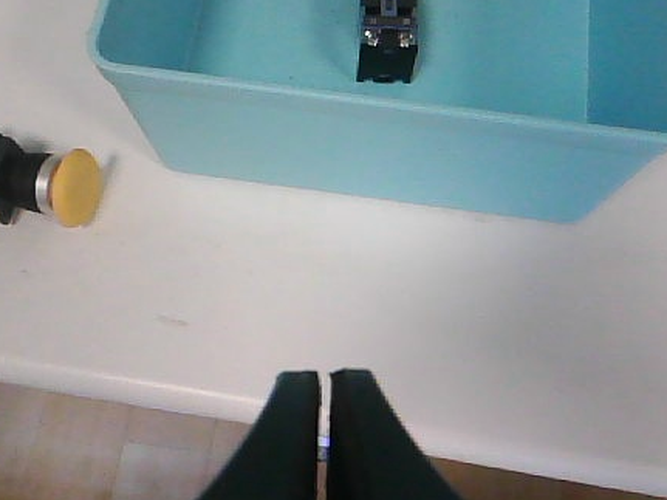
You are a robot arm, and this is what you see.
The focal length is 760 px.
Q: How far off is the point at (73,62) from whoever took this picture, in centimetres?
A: 41.2 centimetres
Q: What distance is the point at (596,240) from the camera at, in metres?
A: 0.382 metres
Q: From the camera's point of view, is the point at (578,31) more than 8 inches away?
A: Yes
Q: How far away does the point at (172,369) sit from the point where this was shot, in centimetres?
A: 35.2 centimetres
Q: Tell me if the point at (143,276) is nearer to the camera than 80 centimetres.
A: Yes
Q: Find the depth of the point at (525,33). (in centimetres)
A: 42.2 centimetres
